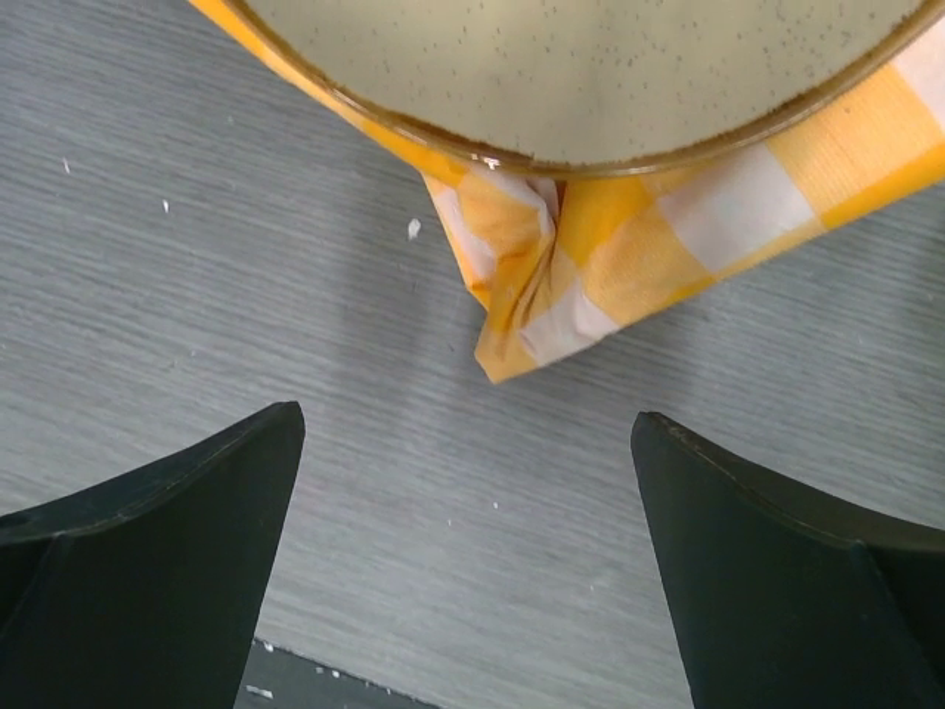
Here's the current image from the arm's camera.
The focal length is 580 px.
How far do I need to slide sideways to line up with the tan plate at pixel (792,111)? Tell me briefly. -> 2.5 inches to the right, more or less.
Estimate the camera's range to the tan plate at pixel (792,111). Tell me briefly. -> About 4.4 inches.
